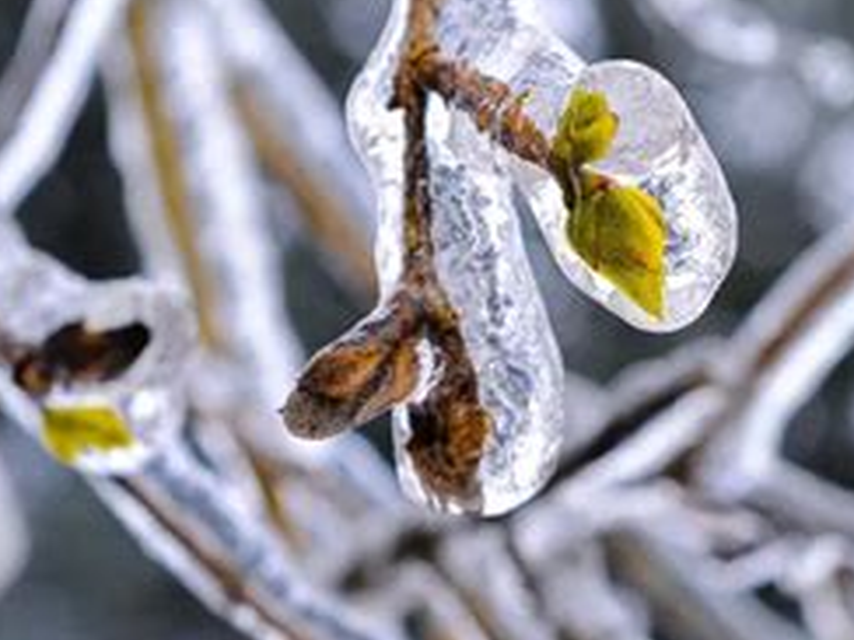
Query: the frozen bud at column 645, row 204 how wide
A rough figure will do. Tell me briefly.
Result: Close to 1 centimetre.
Query: From the camera, how far is the frozen bud at column 645, row 204? A rough figure will do. Tell me briefly.
Result: It's 19 centimetres away.
